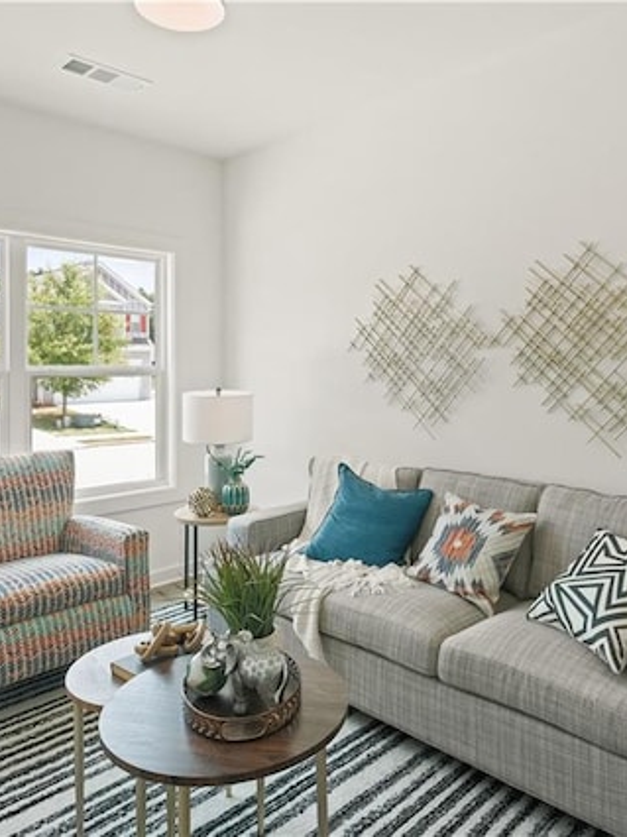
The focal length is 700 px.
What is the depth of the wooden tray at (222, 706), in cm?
162.5
